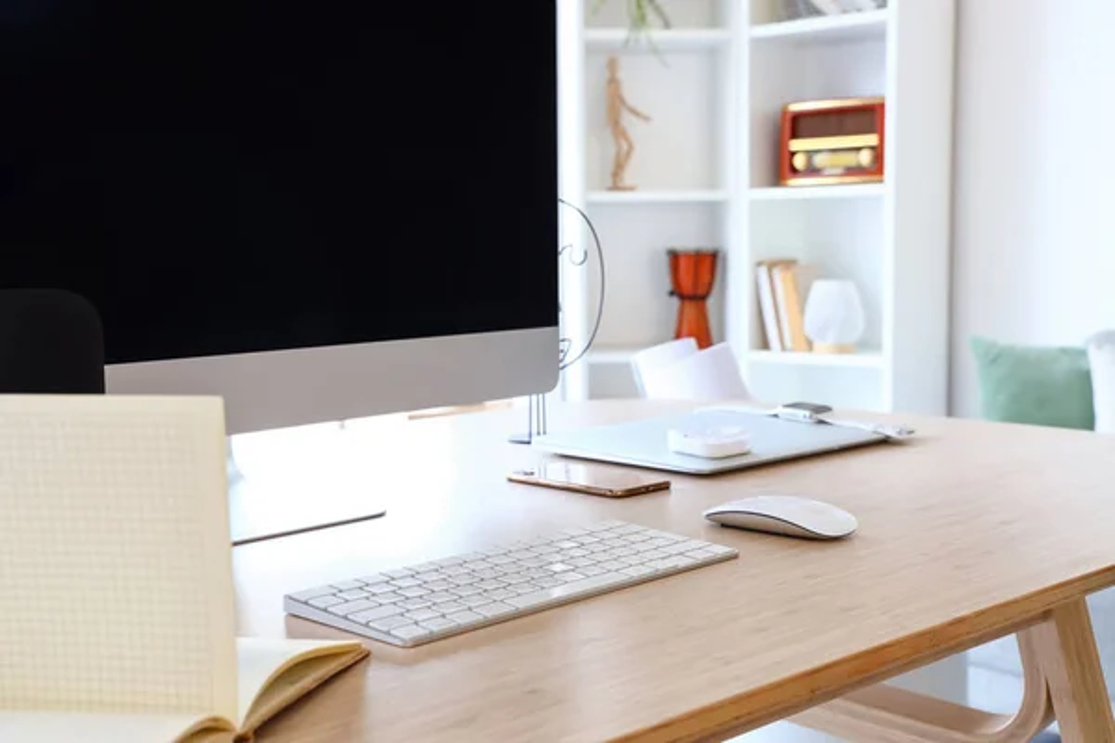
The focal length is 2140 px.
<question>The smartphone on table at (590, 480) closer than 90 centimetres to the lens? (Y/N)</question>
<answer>N</answer>
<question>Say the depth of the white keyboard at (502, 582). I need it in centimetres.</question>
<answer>131.1 centimetres</answer>
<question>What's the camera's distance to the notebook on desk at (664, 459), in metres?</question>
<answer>1.708 metres</answer>
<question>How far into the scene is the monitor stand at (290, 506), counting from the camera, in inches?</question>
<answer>61.6 inches</answer>
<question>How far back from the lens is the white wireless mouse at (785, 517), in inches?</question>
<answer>56.7 inches</answer>
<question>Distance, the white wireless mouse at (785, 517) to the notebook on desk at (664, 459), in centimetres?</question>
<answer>27.7 centimetres</answer>
